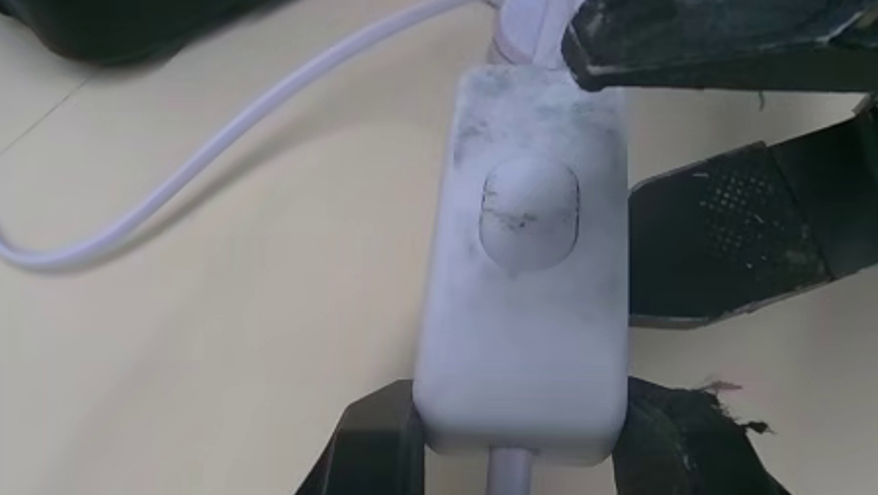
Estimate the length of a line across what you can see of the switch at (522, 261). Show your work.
Physical size ~ 2.4 cm
Edges: (432, 253), (627, 272)
Apparent size = sqrt((627 - 432)**2 + (272 - 253)**2) = 196 px
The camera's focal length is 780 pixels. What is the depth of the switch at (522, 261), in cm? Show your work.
Distance = focal length * physical size / apparent size = 780 * 2.4 / 196 = 9.6 cm
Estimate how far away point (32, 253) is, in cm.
20.6
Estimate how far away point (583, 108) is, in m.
0.10
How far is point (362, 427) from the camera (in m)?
0.09
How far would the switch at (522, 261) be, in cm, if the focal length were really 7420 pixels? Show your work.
Distance = focal length * physical size / apparent size = 7420 * 2.4 / 196 = 90.9 cm
